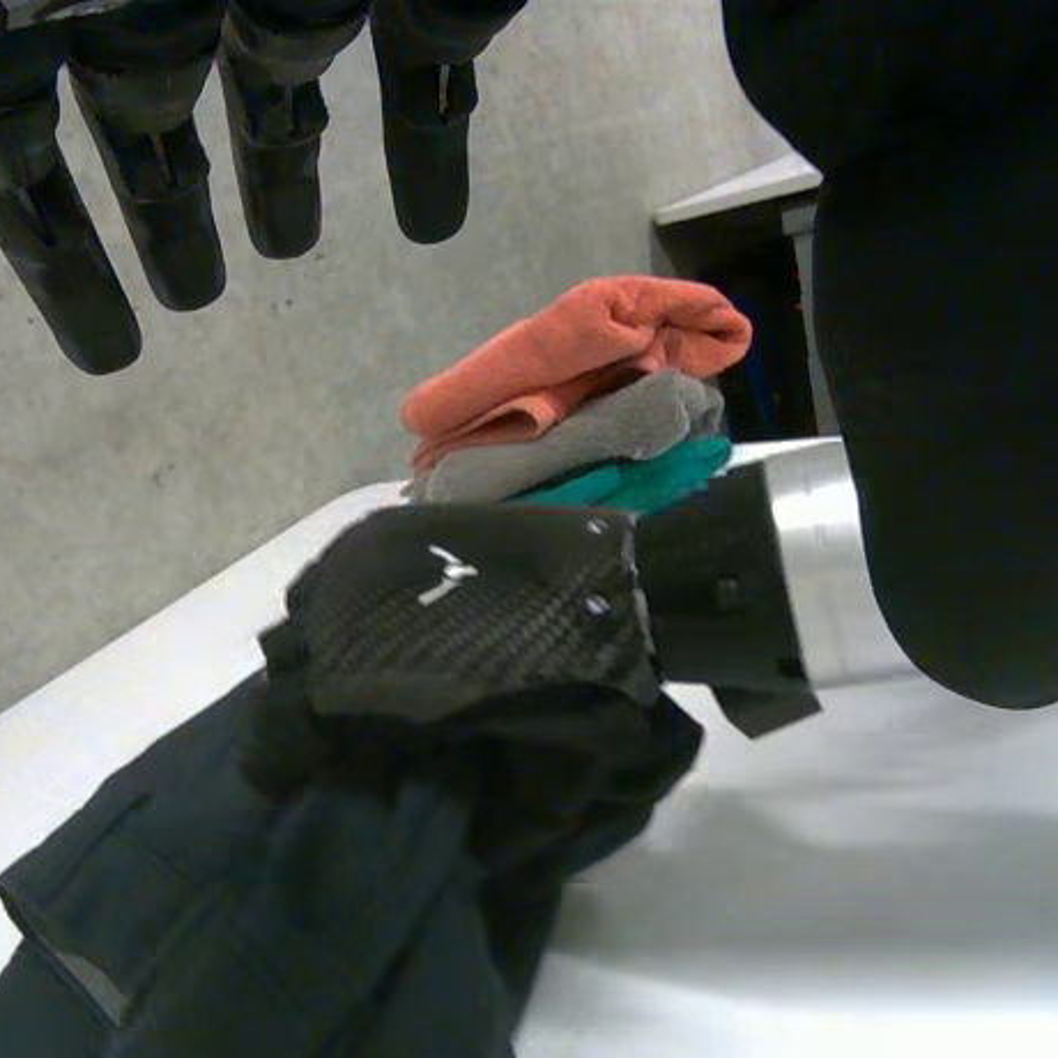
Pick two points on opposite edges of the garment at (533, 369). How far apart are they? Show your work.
Actual size ≈ 24.6 cm
Edges: (404, 415), (725, 301)
Apparent size = √((725 - 404)² + (415 - 301)²) = 341 px
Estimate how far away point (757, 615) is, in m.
0.228
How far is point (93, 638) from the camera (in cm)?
74.9
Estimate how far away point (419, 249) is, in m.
1.112
